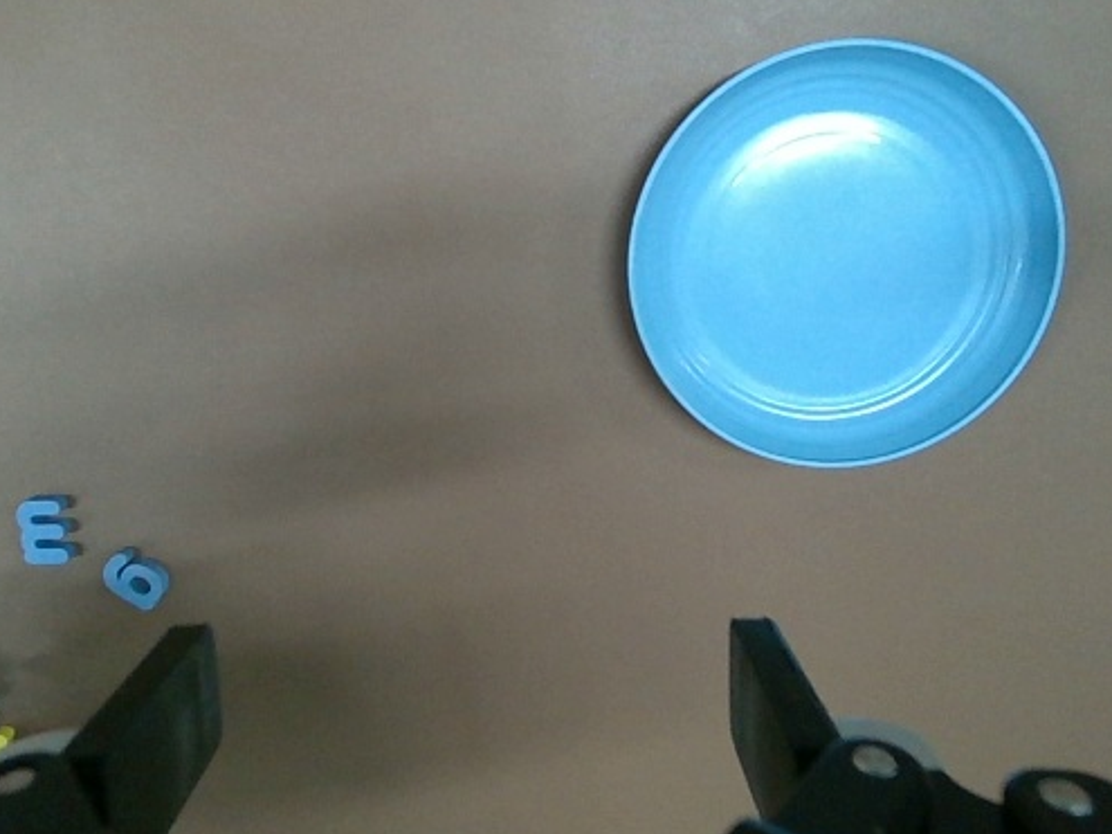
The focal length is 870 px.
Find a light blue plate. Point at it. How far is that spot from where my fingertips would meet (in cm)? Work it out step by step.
Where the fingertips would meet: pixel (475, 632), depth ≈ 16.4 cm
Light blue plate: pixel (850, 243), depth ≈ 41.4 cm
Ahead = object depth − fingertip depth = 41.4 − 16.4 = 25.0 cm
Right of the fingertips ≈ 16.2 cm
Down from the fingertips ≈ -9.4 cm
Total distance = √(ahead² + right² + down²) = √(25.0² + 16.2² + (-9.4)²) = 31.2 cm
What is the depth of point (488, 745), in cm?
48.6
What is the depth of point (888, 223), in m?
0.412
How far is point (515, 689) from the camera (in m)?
0.477
